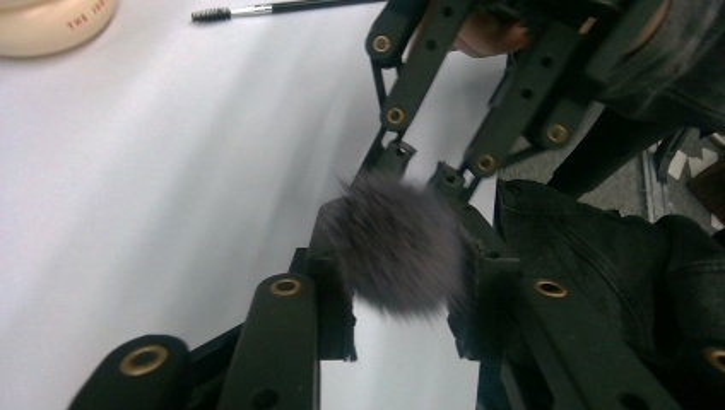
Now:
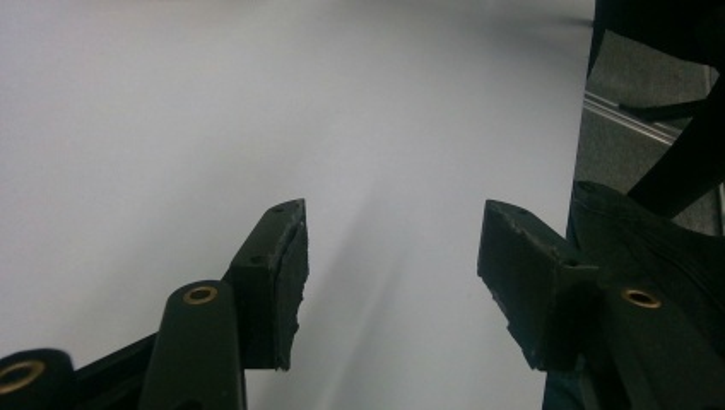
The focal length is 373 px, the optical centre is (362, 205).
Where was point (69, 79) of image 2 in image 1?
out of view
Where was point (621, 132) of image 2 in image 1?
hidden
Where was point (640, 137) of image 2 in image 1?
hidden
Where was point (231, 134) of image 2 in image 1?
[134, 231]
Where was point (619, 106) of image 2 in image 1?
hidden
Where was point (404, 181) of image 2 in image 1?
hidden
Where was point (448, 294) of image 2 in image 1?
[379, 367]
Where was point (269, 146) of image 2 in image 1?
[179, 237]
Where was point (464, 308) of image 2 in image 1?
[395, 378]
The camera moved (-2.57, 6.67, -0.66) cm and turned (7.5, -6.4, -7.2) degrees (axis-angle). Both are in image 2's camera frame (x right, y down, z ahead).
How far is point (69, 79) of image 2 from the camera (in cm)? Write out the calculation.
Match in image 1: out of view, so can't triangulate
Depth ≈ 21.2 cm
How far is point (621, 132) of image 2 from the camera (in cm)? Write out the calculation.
Match in image 1: hidden, so can't triangulate
Depth ≈ 117.5 cm
